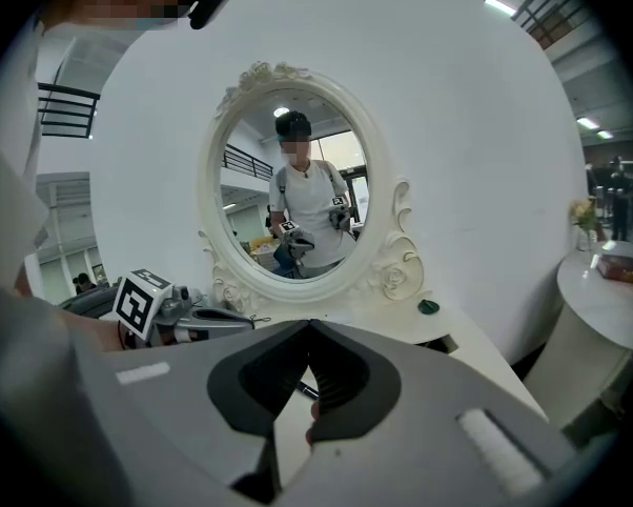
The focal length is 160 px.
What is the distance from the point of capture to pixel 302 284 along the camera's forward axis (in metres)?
0.460

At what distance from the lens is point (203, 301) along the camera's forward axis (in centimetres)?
51.0

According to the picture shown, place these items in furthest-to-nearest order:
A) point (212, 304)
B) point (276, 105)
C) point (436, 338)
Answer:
point (212, 304) → point (276, 105) → point (436, 338)

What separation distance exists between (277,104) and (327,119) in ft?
0.523

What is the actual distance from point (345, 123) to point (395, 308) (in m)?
0.502

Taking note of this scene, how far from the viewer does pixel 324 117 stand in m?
0.339

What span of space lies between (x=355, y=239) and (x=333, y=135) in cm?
28.1

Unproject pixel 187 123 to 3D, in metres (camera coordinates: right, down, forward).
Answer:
(-0.440, -0.442, 0.348)

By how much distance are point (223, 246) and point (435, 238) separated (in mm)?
607

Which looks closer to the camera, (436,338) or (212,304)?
(436,338)

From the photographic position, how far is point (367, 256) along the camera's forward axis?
1.250 feet

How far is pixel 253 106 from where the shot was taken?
0.347 metres

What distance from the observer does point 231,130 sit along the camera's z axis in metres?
0.382

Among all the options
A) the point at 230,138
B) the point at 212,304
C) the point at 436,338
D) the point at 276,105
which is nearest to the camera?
the point at 436,338

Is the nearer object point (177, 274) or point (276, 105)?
point (276, 105)

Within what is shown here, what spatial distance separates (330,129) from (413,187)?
0.258 m

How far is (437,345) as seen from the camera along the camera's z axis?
0.297 m

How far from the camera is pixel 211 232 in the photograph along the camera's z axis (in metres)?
0.437

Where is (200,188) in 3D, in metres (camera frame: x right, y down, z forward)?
(-0.362, -0.199, 0.404)

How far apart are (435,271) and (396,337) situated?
0.707ft

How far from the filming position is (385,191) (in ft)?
1.088

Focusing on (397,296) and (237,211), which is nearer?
(397,296)

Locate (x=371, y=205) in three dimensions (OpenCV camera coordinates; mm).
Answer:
(129, -111, 352)
